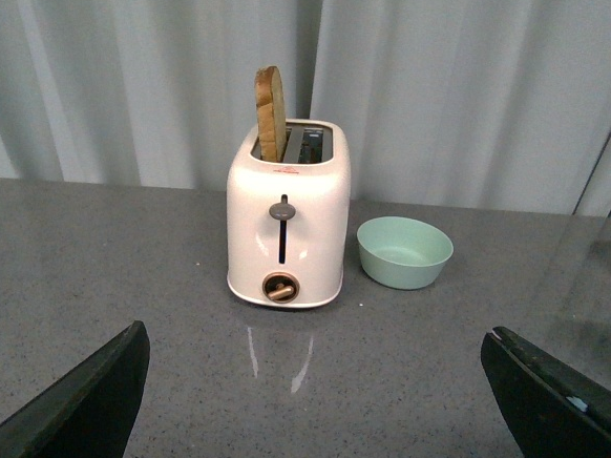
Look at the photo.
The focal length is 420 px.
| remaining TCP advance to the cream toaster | 27 cm |
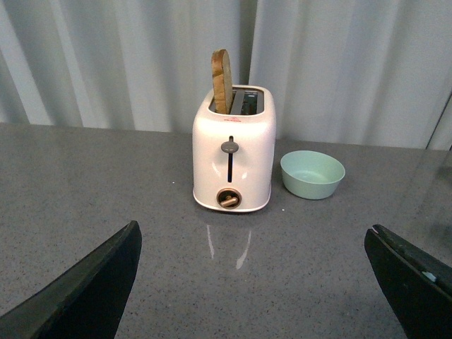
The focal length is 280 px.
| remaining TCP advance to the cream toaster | 28 cm |
